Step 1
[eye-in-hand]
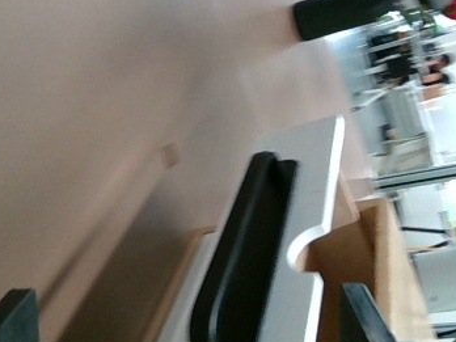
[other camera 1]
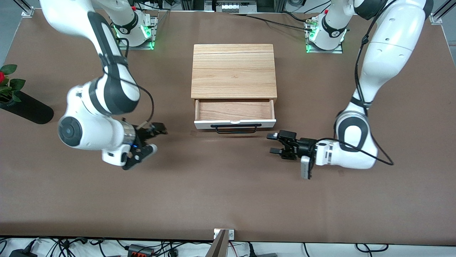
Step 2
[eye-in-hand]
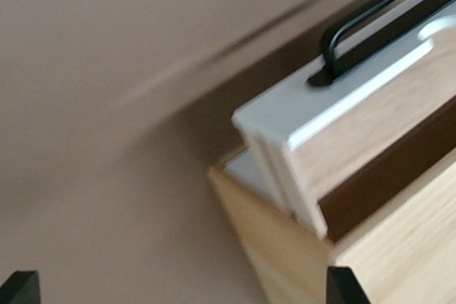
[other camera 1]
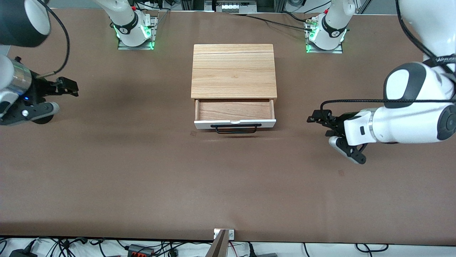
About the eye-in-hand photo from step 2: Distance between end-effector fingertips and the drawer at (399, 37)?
0.285 m

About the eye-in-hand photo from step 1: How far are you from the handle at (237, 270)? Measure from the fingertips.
0.107 m

